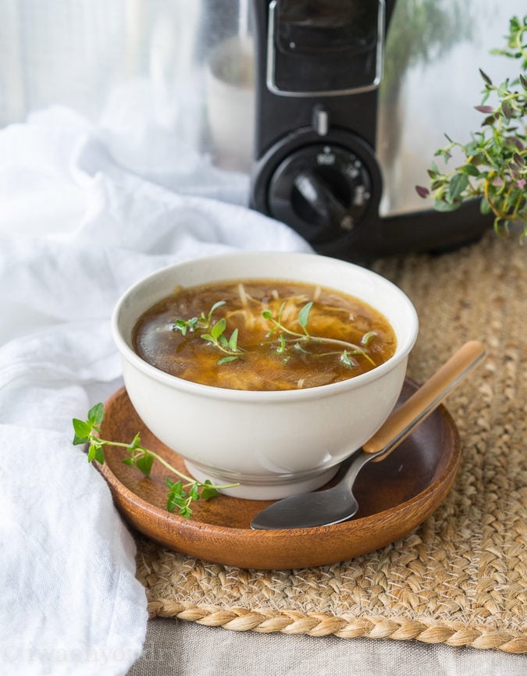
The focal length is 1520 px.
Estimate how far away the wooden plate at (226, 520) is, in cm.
68.9
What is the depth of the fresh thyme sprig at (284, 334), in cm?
70.3
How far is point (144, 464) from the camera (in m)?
0.70
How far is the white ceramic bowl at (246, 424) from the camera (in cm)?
67.3
